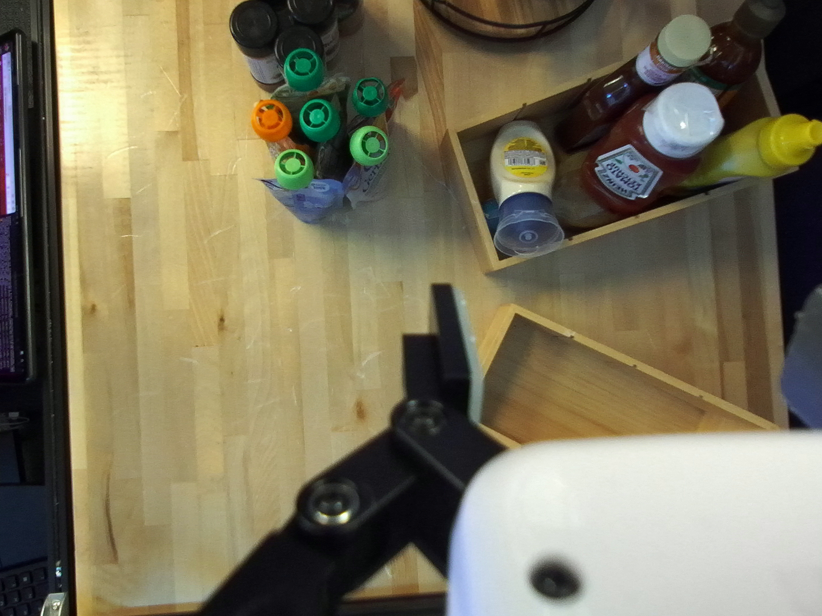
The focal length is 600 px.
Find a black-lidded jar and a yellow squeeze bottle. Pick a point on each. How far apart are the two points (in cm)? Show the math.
Black-lidded jar: pixel (259, 24), depth ≈ 53.2 cm
Yellow squeeze bottle: pixel (761, 150), depth ≈ 47.4 cm
Difference across the image ≈ 42.8 cm
Depth difference = 53.2 − 47.4 = 5.8 cm
Straight-line distance = √(difference across the image² + depth difference²) = √(42.8² + 5.8²) = 43.2 cm
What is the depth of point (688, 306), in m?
0.65
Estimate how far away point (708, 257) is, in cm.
65.1
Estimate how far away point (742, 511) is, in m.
0.07
